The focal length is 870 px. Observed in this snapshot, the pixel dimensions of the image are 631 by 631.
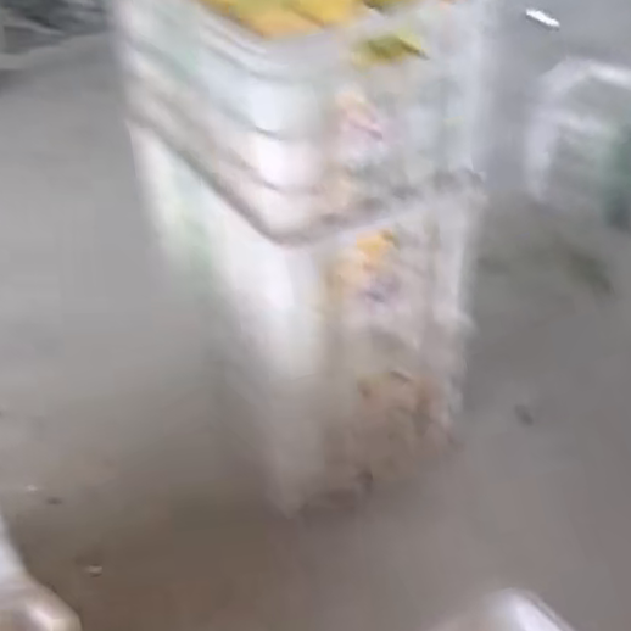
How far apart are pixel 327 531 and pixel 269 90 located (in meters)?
0.711

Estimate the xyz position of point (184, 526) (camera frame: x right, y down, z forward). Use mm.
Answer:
(-212, 341, 1421)

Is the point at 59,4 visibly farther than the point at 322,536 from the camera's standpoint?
Yes

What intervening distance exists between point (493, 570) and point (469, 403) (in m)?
0.244

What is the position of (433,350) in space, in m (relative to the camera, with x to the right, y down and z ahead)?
(0.181, 0.053, 1.341)

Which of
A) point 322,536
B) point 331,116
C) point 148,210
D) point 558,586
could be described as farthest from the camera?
point 148,210

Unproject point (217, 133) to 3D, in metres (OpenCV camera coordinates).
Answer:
(-0.128, -0.238, 1.128)

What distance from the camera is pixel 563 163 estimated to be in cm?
215.1

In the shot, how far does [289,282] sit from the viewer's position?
1.381m

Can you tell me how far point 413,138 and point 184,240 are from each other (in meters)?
0.504

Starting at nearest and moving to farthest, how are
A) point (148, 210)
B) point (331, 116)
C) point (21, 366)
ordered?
point (331, 116) < point (148, 210) < point (21, 366)

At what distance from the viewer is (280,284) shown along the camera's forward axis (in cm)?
139.3

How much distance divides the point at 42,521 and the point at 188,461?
0.855 ft

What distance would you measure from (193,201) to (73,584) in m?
0.637

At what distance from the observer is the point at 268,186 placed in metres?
1.077

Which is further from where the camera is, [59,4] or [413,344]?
[59,4]

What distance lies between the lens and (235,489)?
1434 mm

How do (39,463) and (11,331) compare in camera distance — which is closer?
(39,463)

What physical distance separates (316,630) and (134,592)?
0.950 feet

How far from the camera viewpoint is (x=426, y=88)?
1146 mm

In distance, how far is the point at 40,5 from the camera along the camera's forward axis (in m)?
2.546

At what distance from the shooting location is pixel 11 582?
3.276 ft

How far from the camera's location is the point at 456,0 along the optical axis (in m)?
1.113
